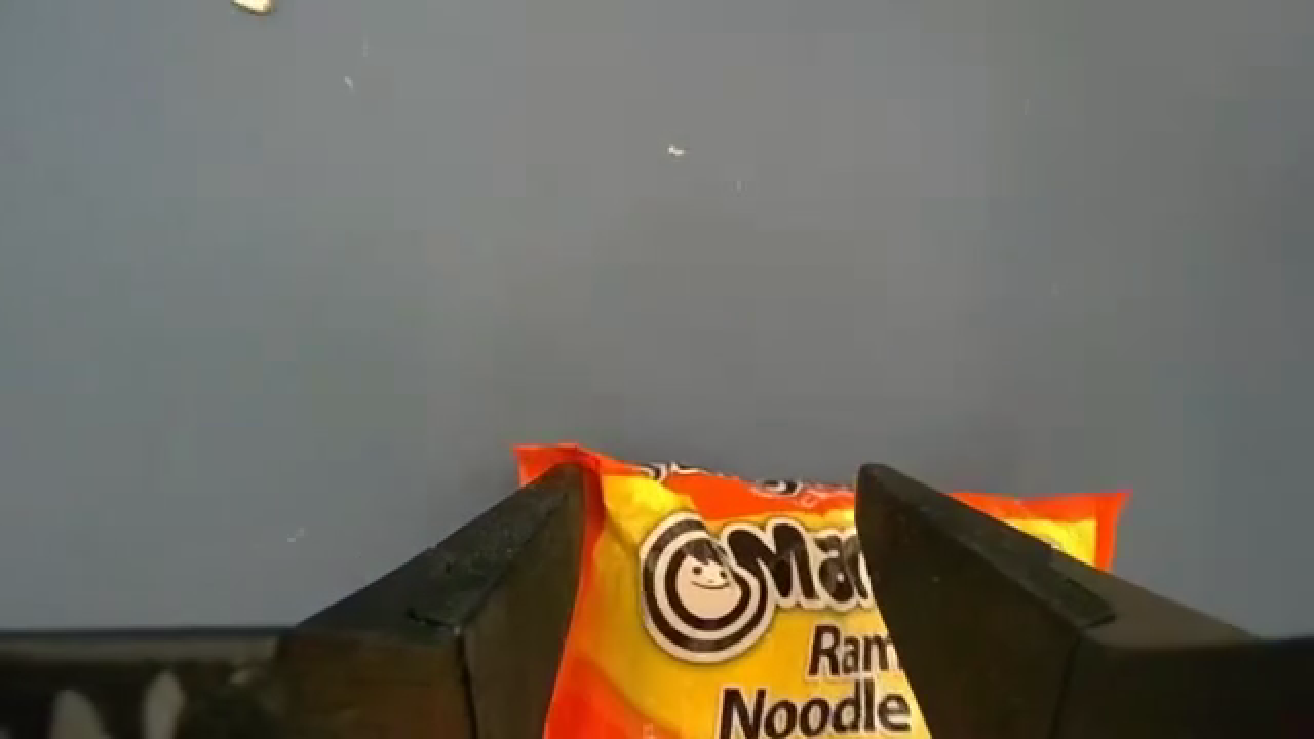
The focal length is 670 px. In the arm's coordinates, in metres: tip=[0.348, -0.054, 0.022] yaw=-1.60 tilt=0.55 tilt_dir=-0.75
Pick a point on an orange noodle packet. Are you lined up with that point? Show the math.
Orange noodle packet: at (791, 604)
Where the gripper would land: (724, 491)
Gap right in the image ≈ 0.010 m
Gap up in the image ≈ -0.019 m
Image right, in the arm's axes = (cos(yaw), sin(yaw)) = (cos(-1.60), sin(-1.60)) = (-0.029, -1.000)
Image up, in the arm's axes = (-sin(yaw), cos(yaw)) = (1.000, -0.029)
Move = gap right * image right + gap up * image up = 0.010 * (-0.029, -1.000) + (-0.019) * (1.000, -0.029) = (-0.019, -0.009) m
Target = tip + move = (0.348, -0.054) + (-0.019, -0.009) = (0.329, -0.063) m
Length of the move = sqrt((-0.019)^2 + (-0.009)^2) = 0.021 m
Lined up (within 0.02 m)? 0.021 >= 0.02, so no
